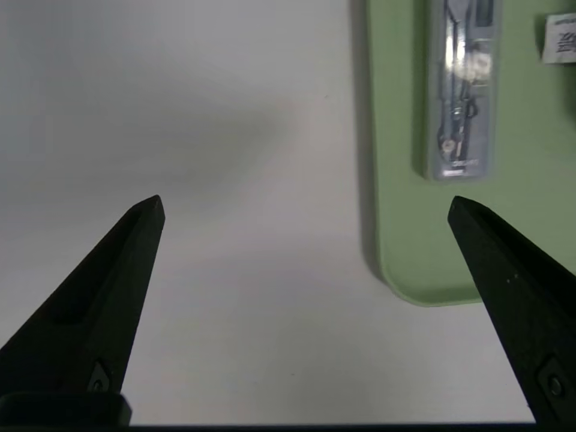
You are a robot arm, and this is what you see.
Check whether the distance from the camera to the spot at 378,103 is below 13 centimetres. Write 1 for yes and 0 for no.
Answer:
0
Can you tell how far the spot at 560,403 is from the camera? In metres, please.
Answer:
Around 0.076 metres
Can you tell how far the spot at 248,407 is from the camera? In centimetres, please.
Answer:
Around 26.2 centimetres
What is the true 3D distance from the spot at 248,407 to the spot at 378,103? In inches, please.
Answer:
Around 8.4 inches
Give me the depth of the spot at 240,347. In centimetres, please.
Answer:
Around 25.3 centimetres
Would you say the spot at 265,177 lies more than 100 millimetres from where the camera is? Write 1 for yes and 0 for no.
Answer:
1
